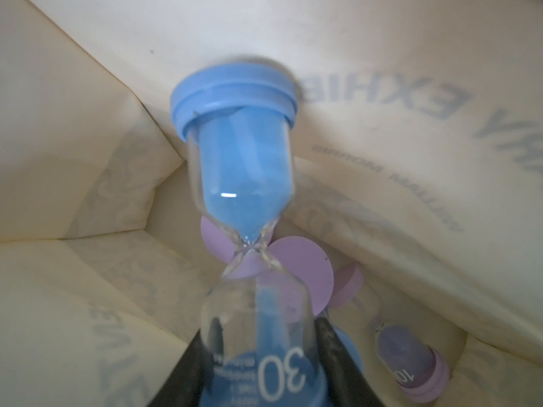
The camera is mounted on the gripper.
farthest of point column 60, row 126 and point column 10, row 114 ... point column 60, row 126
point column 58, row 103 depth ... 107 millimetres
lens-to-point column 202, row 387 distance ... 69 millimetres
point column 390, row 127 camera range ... 78 millimetres
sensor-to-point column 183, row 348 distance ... 109 millimetres
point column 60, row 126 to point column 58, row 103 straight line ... 11 millimetres
